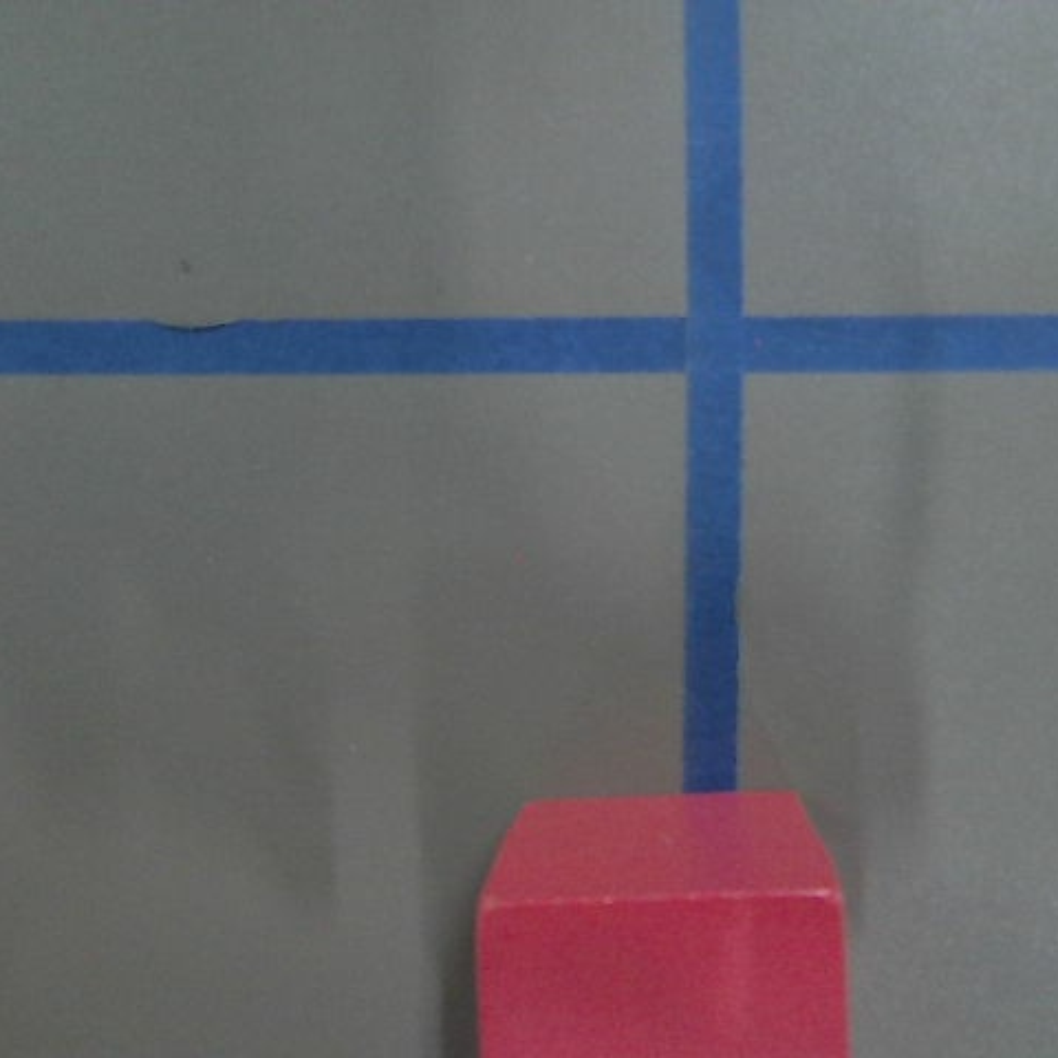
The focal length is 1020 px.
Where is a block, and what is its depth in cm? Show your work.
Pixel: (653, 926)
Endpoints: (479, 924), (845, 924)
Apparent span = 845 − 479 = 366 px
True span ≈ 4.9 cm
Distance = focal length × true span ÷ apparent span = 1020 × 4.9 ÷ 366 = 13.7 cm
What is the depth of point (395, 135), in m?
0.187
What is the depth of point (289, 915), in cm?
19.1
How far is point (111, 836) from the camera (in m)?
0.193
